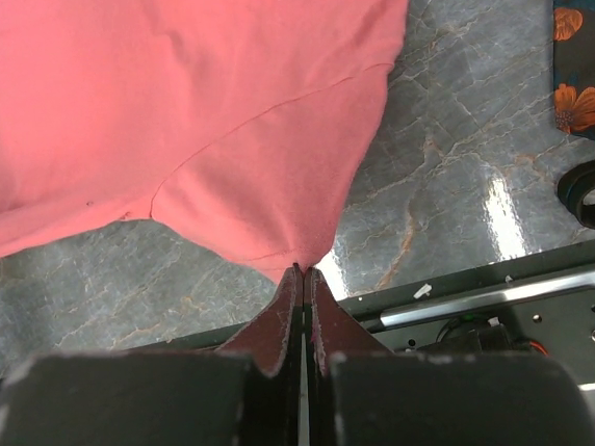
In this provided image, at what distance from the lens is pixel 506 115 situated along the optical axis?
313mm

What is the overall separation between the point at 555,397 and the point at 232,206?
12.03 inches

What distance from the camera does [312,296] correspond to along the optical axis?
10.8 cm

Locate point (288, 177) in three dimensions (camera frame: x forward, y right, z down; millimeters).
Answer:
(312, -7, -35)

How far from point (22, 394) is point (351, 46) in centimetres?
32.2

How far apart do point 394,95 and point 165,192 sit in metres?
0.220

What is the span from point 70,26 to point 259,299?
382 millimetres

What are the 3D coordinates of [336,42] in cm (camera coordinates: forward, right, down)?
(32.0, 3.1, -14.5)

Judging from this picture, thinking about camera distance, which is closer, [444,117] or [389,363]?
[389,363]

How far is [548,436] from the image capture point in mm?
30

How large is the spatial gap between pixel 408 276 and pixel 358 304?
54 mm

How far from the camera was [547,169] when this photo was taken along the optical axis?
0.306 meters

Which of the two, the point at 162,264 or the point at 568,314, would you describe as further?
the point at 162,264

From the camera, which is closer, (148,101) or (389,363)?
(389,363)

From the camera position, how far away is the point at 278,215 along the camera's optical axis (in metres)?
0.304

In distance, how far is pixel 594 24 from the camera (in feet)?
0.874

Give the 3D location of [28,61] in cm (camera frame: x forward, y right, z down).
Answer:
(49.7, -32.9, -19.7)

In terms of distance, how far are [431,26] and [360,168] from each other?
13.1 centimetres

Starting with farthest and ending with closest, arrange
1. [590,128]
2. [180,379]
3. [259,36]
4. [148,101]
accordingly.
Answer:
[148,101]
[259,36]
[590,128]
[180,379]

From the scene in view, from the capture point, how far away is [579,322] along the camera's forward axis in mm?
302

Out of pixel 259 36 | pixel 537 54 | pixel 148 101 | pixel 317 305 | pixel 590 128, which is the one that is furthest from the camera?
pixel 148 101

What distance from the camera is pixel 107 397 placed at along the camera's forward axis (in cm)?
3.2

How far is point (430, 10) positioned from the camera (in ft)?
1.071
